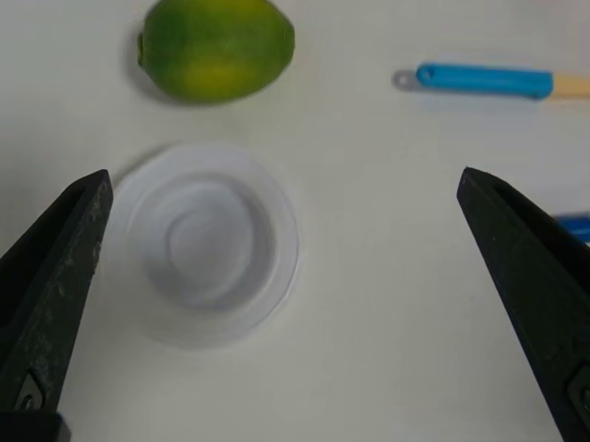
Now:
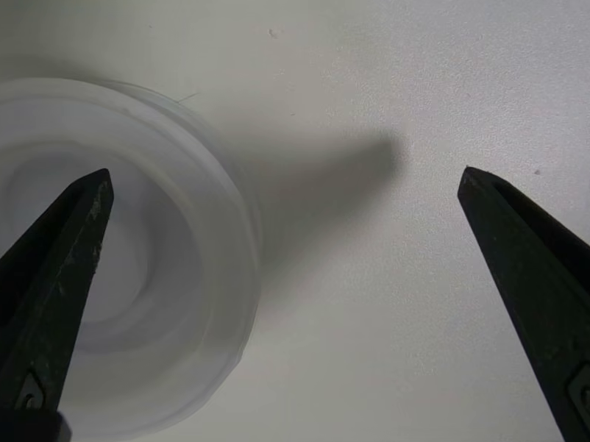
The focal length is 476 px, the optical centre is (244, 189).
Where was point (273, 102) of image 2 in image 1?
[336, 174]
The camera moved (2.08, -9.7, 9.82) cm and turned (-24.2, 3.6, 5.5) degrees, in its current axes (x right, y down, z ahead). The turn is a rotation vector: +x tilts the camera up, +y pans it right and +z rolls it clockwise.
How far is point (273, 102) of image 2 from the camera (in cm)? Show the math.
In image 1: (336, 174)
Lens distortion: small
With the camera's turn undone = (336, 174) rotated by (24.2, -3.6, -5.5) degrees = (301, -50)
Disparity in y = -50 - 102 = -152 px
Pixels from centre = -50 - 189 = -239 px
Depth = (focal length * move down - pixels from centre * move ahead) / disparity = (476 * (-9.7) - (-239) * 9.82) / (-152) = (-4617.2 - (-2346.98)) / (-152) = -2270.22 / (-152) = 14.9 cm
